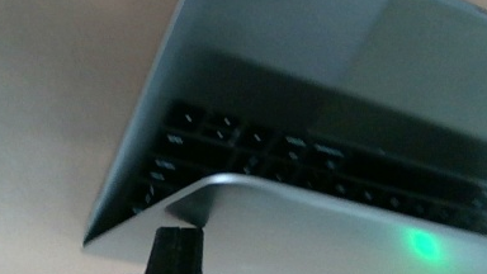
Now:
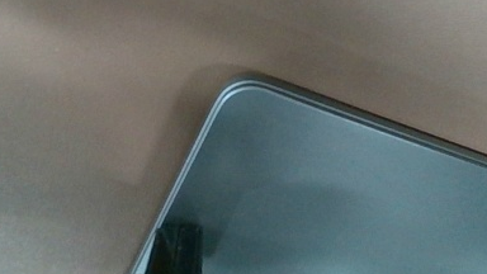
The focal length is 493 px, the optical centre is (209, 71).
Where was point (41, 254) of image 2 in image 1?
[79, 61]
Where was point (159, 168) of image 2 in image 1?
out of view
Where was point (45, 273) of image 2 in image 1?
[82, 78]
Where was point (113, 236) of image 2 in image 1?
[134, 46]
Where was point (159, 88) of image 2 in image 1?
out of view
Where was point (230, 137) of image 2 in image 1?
out of view
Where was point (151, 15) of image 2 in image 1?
out of view
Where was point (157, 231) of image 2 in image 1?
on the gripper
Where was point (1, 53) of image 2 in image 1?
out of view
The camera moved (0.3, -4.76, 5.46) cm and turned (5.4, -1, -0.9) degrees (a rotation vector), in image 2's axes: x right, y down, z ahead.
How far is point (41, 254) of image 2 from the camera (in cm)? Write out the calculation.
Same point in image 1: (79, 61)
Lens distortion: small
Without the rotation = (79, 61) rotated by (-5.4, 1, 0.9) degrees = (88, 105)
Shift in y = 105 - 254 = -149 px
Pixels from centre = 105 - 71 = 34 px
Depth = (focal length * move down - pixels from centre * move ahead) / shift = (493 * (-4.76) - 34 * 5.46) / (-149) = (-2346.68 - 185.64) / (-149) = -2532.32 / (-149) = 17.0 cm
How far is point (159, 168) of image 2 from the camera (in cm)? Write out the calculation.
Same point in image 1: out of view, so can't triangulate
Depth by eye ≈ 15.6 cm
